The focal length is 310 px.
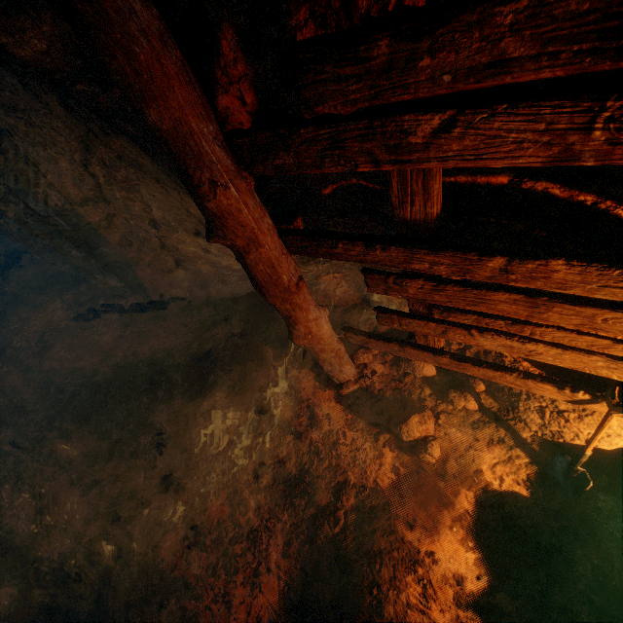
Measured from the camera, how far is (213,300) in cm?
569

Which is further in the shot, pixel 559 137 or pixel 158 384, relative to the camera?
pixel 158 384

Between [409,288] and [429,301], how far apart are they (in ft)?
0.55

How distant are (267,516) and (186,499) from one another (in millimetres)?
1099

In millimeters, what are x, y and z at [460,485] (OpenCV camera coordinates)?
(1425, 1657, 2971)

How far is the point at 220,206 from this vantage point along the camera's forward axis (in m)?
1.76

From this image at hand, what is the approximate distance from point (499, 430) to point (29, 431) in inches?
287

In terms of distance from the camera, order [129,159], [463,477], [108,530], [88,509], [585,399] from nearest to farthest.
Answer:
[585,399] → [463,477] → [129,159] → [108,530] → [88,509]

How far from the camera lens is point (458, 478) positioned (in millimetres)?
3008

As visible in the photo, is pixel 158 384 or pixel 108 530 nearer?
pixel 108 530

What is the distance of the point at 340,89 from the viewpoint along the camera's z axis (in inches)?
47.1

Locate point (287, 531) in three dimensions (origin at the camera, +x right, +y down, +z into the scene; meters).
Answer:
(-0.26, 2.35, 3.34)

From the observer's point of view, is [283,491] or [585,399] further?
[283,491]

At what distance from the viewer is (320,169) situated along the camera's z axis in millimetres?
1573

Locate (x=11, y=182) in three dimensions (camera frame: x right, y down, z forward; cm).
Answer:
(-545, -234, 565)

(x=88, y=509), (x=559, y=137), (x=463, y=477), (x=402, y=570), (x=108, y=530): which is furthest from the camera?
(x=88, y=509)

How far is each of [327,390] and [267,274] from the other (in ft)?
7.46

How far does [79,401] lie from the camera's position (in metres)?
5.46

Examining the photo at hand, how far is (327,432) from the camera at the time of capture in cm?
379

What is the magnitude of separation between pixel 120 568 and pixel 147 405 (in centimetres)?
199

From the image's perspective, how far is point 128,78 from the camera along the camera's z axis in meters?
1.31

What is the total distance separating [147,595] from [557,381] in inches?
177

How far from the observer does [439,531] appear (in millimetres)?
2771
